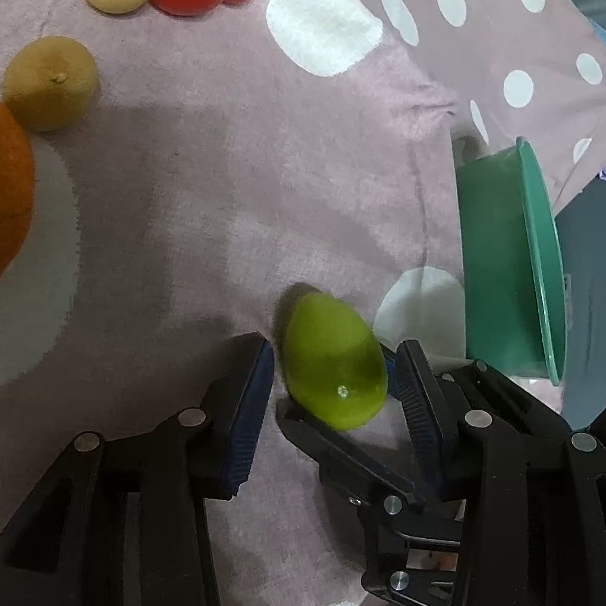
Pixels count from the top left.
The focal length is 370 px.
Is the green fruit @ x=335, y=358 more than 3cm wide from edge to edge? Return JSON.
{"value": true}
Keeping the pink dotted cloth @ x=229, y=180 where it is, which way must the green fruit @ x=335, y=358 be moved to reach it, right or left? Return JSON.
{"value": "left"}
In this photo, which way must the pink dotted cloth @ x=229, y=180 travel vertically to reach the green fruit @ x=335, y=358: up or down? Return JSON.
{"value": "down"}
